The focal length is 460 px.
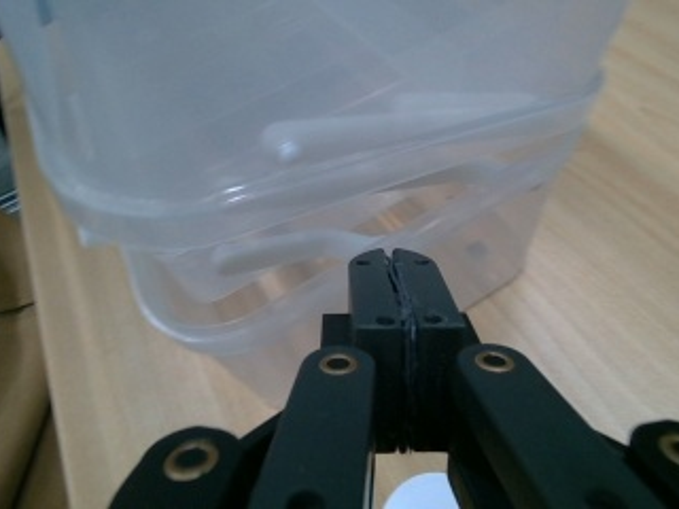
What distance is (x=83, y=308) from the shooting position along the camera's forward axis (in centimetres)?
28.9

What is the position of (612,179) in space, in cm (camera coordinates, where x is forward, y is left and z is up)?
(28.1, -17.0, 4.7)

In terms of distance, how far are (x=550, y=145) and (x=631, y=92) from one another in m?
0.214

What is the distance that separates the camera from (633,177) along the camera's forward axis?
0.280 m

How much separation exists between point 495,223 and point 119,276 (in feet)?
0.768

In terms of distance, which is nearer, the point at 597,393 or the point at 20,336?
the point at 597,393

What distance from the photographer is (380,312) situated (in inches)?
3.35

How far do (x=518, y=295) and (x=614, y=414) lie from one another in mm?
71

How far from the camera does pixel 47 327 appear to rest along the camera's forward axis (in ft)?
0.937

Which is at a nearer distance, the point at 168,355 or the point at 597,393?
the point at 597,393

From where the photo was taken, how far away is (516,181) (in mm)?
171

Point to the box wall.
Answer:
(327,160)

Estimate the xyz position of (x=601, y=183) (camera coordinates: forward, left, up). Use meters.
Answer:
(0.281, -0.163, 0.044)

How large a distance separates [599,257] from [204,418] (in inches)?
9.03

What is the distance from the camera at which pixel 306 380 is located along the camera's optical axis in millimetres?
68

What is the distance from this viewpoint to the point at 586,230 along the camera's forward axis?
26.4cm

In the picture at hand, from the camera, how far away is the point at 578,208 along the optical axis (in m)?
0.273

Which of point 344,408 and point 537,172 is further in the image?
point 537,172
